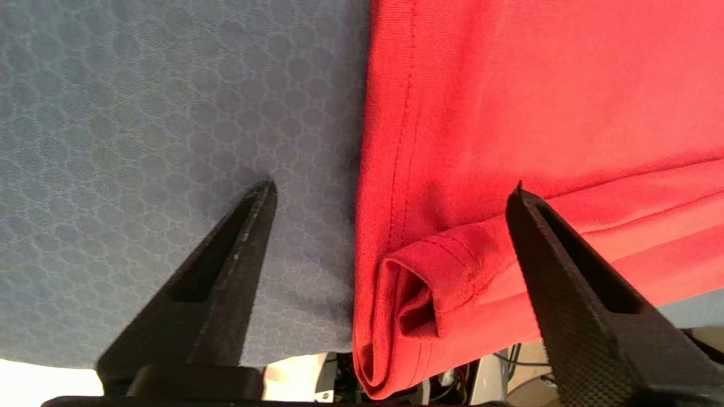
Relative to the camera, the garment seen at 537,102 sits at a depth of 14.0 cm.
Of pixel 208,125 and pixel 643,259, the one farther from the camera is pixel 643,259.
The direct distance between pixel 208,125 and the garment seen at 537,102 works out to 11.8 cm.
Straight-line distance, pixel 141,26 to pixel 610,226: 18.7 cm.
